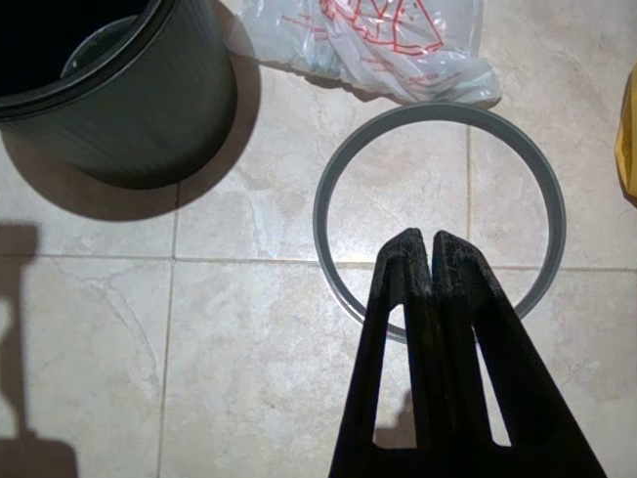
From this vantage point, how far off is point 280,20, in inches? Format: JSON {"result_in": 26.2}
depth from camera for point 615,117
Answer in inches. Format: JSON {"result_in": 25.0}
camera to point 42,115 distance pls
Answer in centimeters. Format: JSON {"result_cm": 43.2}
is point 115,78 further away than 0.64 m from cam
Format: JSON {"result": false}
